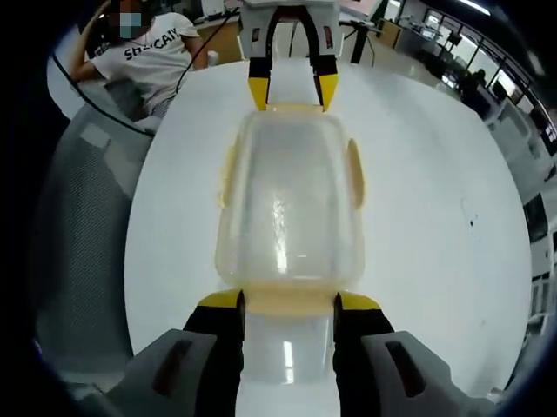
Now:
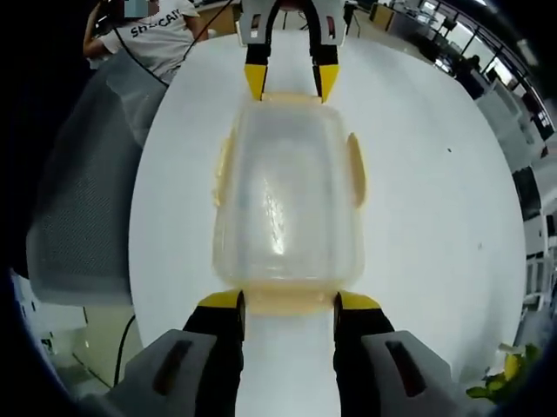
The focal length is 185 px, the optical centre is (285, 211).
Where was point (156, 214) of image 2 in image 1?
[149, 314]
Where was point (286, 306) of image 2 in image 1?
moved
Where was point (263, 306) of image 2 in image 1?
moved
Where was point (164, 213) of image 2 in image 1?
[156, 316]
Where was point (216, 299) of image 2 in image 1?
on the gripper
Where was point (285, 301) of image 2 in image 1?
moved
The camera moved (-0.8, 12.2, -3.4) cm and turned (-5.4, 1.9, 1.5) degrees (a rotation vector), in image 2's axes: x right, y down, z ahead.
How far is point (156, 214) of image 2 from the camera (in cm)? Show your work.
Match in image 1: (149, 314)
Lens distortion: too large to triangulate
Depth ≈ 20.5 cm
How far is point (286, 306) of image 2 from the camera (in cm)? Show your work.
Match in image 1: it moved, so can't triangulate
Depth ≈ 11.3 cm
